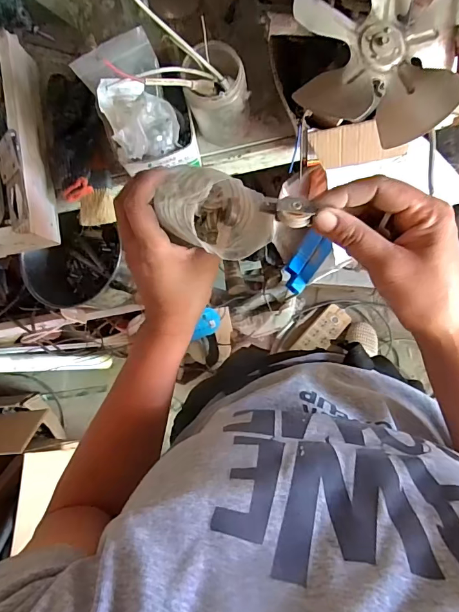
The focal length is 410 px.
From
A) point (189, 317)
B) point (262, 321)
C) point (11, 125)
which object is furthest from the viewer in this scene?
point (262, 321)

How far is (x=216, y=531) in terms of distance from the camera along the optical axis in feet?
0.66

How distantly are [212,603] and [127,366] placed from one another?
24.3 centimetres

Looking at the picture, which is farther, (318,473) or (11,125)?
(11,125)

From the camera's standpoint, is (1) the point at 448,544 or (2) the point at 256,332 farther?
(2) the point at 256,332

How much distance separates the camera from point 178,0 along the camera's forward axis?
472 millimetres

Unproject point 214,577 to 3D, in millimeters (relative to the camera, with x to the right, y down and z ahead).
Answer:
(-7, 122, 183)

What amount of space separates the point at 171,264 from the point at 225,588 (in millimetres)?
240

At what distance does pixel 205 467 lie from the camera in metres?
0.24

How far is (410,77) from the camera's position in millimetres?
349

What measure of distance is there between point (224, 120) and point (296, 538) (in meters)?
0.40

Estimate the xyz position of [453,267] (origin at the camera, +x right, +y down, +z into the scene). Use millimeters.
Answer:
(147, -26, 268)

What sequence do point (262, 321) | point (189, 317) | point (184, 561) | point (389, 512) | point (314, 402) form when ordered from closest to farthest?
point (184, 561) → point (389, 512) → point (314, 402) → point (189, 317) → point (262, 321)

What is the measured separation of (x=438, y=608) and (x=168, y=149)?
419 mm

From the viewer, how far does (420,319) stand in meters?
0.27

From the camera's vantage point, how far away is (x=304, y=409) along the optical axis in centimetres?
33.3

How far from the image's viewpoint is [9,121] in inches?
18.08

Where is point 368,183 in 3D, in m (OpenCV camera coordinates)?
(0.091, -0.080, 0.268)

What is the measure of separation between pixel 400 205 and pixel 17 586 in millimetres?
296

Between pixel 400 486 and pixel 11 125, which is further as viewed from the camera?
pixel 11 125

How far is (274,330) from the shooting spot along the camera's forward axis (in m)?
1.27

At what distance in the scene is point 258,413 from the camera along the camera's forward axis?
293mm

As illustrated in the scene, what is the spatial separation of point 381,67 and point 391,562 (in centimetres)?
37.0
